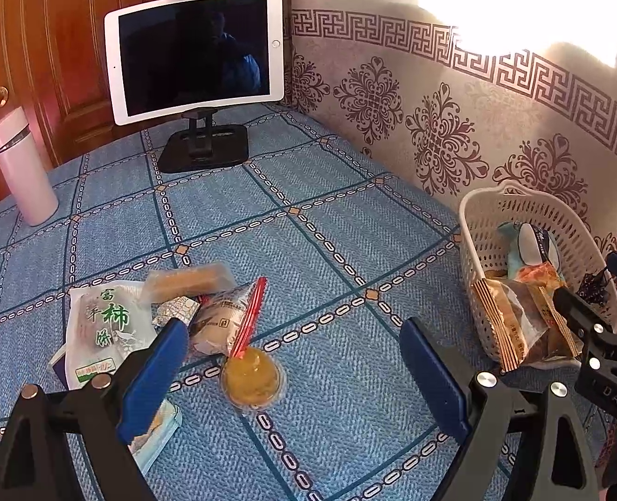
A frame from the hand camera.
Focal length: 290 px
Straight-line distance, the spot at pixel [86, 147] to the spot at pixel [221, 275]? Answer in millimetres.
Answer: around 892 mm
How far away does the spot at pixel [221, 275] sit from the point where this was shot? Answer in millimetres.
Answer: around 216 mm
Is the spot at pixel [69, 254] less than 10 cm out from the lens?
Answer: no
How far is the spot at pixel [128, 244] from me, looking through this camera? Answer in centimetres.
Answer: around 25.9 cm
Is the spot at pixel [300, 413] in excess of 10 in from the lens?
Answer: no
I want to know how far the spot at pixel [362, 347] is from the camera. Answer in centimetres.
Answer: around 20.3 cm
